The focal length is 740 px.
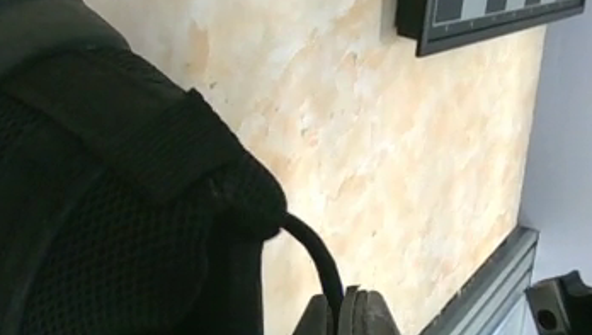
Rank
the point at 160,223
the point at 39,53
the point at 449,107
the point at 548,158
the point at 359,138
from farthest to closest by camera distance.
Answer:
the point at 548,158
the point at 449,107
the point at 359,138
the point at 39,53
the point at 160,223

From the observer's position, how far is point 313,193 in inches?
14.97

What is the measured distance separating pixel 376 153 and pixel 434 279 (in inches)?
7.02

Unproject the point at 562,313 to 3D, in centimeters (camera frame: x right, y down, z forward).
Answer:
(7.3, 4.0, 19.6)

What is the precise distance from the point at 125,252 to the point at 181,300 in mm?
13

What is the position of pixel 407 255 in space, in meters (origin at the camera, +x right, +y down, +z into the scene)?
(0.079, 0.062, 0.508)

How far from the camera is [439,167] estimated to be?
1.683ft

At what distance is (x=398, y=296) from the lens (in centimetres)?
51.1

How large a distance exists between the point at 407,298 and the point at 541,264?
0.326 metres

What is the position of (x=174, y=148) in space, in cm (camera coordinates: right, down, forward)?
(-2.0, -0.3, 12.7)

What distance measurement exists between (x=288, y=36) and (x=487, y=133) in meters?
0.294

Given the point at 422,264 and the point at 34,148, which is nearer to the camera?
the point at 34,148

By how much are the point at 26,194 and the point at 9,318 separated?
2.2 centimetres

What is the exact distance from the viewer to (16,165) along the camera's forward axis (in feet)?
0.438

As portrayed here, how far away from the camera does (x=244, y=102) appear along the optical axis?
31.5 centimetres

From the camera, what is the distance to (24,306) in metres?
0.131

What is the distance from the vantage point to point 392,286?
498mm

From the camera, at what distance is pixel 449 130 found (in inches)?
20.13

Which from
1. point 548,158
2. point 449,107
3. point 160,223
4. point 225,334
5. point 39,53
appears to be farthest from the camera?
point 548,158

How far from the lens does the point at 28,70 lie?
145 mm

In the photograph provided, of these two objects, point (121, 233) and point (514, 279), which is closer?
point (121, 233)

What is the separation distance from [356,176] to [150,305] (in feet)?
0.957

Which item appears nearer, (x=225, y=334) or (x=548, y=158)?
(x=225, y=334)
